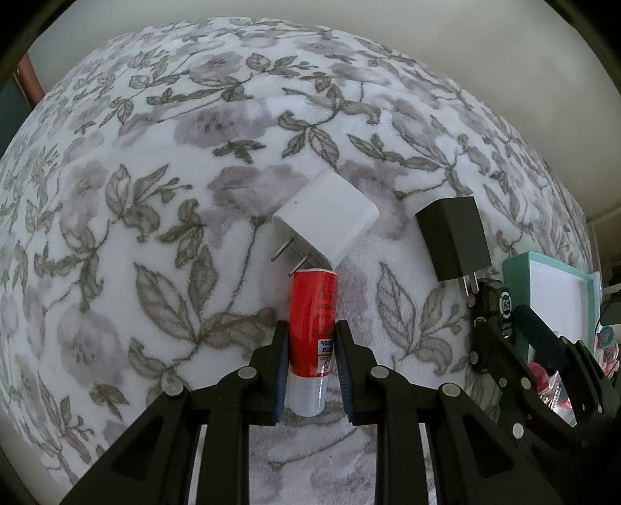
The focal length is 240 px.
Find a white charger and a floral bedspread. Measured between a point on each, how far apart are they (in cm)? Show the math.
White charger: at (326, 216), depth: about 11.6 cm
Floral bedspread: at (145, 181), depth: about 13.0 cm
Difference in the image plane: about 12.7 cm
Depth difference = 13.0 - 11.6 = 1.4 cm
Distance = sqrt(difference in the image plane^2 + depth difference^2) = sqrt(12.7^2 + 1.4^2) = 12.8 cm
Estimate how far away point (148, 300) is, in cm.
11.5
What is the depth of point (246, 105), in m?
0.147
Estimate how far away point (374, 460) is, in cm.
11.1
